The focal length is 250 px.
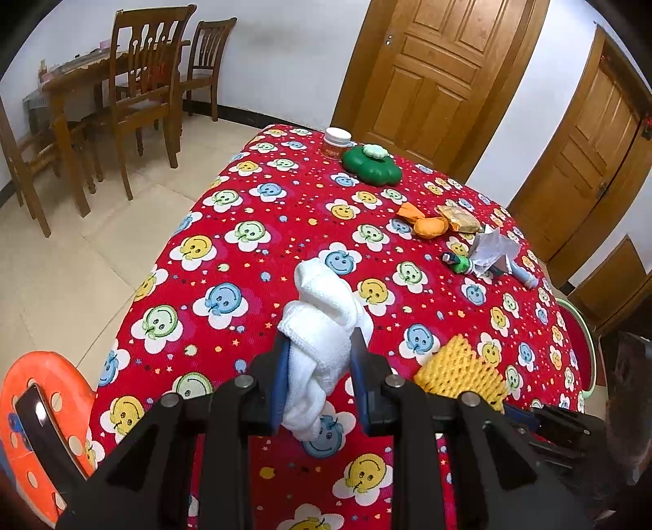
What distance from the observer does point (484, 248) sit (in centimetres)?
24.9

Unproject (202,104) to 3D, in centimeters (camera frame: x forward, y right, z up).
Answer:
(161.3, -103.2, 141.4)

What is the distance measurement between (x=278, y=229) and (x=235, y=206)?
0.06 m

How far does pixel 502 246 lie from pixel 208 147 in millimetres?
1664

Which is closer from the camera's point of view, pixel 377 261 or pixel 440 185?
pixel 377 261

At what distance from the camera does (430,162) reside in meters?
1.58

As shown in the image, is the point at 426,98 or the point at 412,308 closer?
the point at 412,308

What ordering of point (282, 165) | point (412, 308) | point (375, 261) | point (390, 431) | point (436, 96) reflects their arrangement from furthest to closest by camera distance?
point (436, 96), point (282, 165), point (375, 261), point (412, 308), point (390, 431)

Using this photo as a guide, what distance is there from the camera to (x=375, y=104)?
1.45 metres

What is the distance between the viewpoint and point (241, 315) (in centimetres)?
17.1

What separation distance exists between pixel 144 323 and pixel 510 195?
1869 millimetres

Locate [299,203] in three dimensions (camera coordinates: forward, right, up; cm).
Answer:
(26.6, -2.6, 7.2)

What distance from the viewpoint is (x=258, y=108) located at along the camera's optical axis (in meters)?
1.56

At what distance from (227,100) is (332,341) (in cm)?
216.1

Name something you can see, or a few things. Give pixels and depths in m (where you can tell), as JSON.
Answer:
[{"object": "red smiley tablecloth", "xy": [245, 195], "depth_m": 0.254}, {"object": "crumpled white tissue", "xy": [322, 318], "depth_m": 0.104}, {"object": "jar", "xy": [336, 142], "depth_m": 0.340}, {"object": "green flower-shaped box", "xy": [370, 165], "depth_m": 0.331}, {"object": "orange stool", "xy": [76, 393]}, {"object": "net", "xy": [461, 375]}]

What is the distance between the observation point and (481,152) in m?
1.20

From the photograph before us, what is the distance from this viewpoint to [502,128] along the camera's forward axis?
103.1 centimetres

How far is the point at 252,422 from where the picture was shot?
6.2cm
